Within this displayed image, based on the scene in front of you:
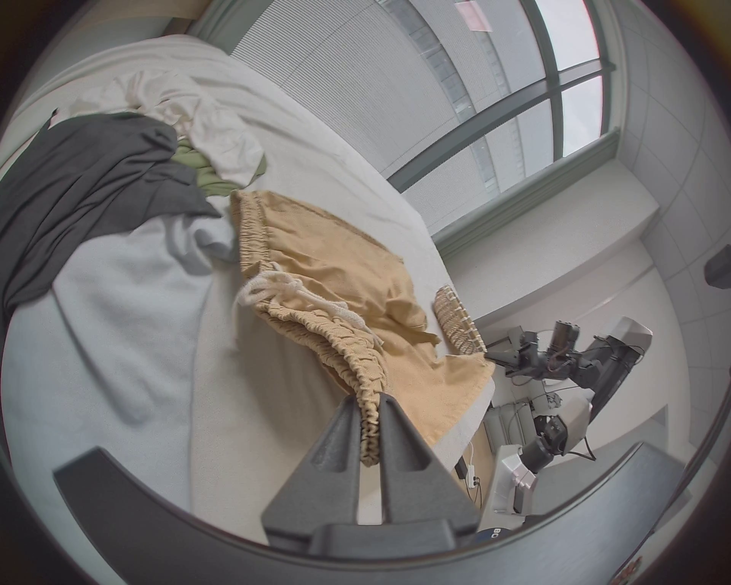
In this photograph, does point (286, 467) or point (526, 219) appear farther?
point (526, 219)

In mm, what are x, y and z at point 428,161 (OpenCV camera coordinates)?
(448, -933, 1207)

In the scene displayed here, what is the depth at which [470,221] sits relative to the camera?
163.0 centimetres

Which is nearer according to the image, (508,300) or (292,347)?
(292,347)

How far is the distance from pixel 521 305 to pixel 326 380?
7.845 ft

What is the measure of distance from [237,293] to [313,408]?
0.15 meters

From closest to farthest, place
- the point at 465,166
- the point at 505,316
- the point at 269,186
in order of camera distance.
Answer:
the point at 269,186 < the point at 465,166 < the point at 505,316

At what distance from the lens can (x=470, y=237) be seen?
182.1 centimetres

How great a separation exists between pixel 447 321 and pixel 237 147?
63.4 centimetres

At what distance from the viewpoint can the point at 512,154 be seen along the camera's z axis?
1.22m

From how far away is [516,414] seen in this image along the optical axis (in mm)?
1610

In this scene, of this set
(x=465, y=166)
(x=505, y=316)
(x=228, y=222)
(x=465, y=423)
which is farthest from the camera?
(x=505, y=316)

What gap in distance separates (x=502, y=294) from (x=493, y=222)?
0.72m

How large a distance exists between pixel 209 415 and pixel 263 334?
0.09 meters

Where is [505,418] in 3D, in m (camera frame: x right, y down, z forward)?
(1.573, 1.413, 1.682)

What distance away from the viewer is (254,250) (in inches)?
6.93

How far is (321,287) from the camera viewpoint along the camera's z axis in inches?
7.80

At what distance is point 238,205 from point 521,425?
9.150 ft

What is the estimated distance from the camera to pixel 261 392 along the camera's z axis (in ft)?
0.52

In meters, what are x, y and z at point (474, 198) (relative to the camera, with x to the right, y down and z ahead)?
(1.008, -0.863, 1.571)

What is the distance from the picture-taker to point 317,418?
18.5cm

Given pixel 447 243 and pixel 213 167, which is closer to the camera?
pixel 213 167

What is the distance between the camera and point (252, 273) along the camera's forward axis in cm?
16.9
